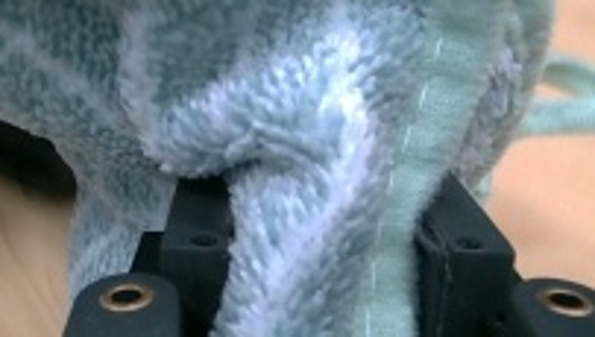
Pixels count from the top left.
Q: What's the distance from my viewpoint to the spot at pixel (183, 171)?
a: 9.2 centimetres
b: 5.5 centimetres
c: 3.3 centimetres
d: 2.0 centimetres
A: a
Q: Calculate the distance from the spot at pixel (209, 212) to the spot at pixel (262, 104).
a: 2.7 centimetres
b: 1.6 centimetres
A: b
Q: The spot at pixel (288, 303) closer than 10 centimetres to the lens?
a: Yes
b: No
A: a
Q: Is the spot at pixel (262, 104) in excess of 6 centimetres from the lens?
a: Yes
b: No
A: a
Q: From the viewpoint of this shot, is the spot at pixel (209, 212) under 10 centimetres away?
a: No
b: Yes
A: b
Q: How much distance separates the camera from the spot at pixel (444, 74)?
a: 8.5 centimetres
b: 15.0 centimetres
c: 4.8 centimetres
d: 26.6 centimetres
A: a
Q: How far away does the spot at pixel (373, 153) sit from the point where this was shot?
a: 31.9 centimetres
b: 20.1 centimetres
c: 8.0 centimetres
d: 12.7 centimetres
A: c
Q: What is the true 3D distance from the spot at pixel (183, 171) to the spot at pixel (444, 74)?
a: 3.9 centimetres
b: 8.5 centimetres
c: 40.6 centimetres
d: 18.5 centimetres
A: a
